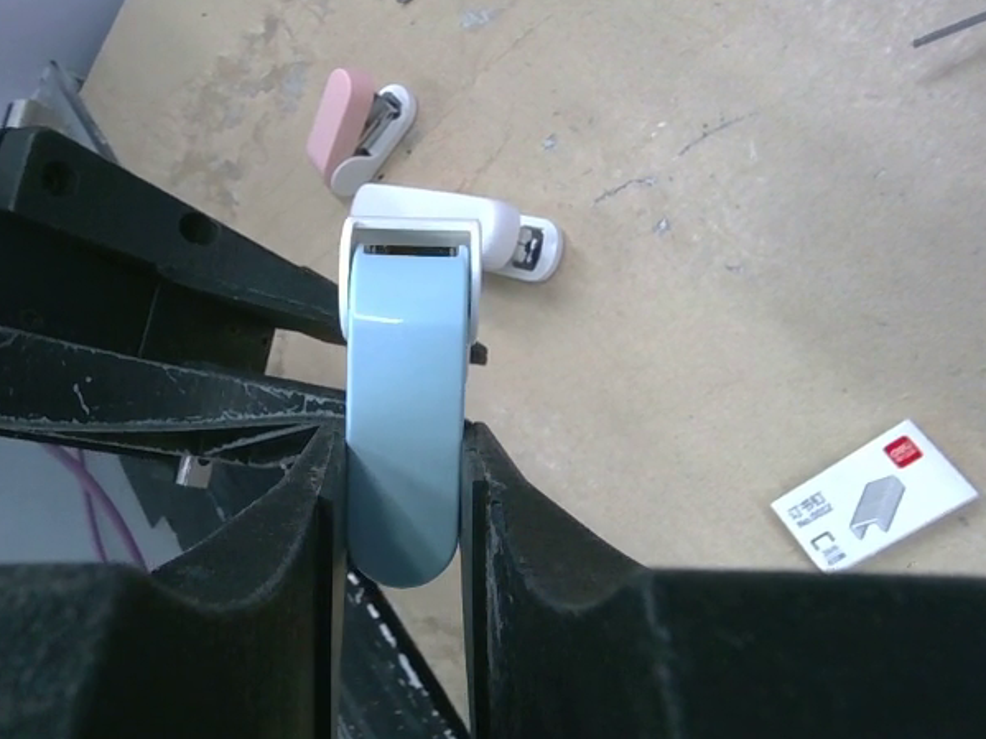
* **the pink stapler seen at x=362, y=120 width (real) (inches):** 1.8
